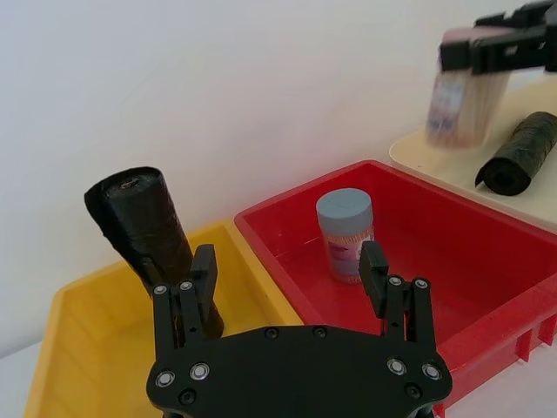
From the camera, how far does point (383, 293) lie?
139 mm

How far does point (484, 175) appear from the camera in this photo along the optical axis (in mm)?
412

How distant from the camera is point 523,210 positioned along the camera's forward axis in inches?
14.62

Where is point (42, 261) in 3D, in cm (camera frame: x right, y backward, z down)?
(-23.0, -33.2, 5.0)

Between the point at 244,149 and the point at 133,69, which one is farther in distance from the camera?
the point at 244,149

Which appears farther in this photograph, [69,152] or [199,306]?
[69,152]

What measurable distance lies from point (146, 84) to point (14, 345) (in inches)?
11.94

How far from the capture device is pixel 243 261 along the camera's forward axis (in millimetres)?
303

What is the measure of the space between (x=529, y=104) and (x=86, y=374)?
2.056ft

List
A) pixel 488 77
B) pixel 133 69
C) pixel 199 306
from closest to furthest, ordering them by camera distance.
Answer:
pixel 199 306 → pixel 488 77 → pixel 133 69

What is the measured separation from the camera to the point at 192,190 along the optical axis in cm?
36.5

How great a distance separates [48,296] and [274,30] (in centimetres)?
35.6

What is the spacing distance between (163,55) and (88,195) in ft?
0.501

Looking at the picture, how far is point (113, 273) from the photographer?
0.328 m

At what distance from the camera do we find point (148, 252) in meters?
0.244

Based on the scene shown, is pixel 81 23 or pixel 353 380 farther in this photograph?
pixel 81 23

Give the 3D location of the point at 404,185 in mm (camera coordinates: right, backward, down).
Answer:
(131, -353, -26)

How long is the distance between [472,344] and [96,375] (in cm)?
29.9

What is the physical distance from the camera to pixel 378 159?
1.508 feet

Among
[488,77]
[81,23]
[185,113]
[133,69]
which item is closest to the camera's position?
[488,77]

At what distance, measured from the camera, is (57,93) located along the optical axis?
0.281 metres

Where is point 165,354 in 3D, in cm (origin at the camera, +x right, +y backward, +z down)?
(-3.9, -11.8, 5.0)

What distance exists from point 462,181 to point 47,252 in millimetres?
482
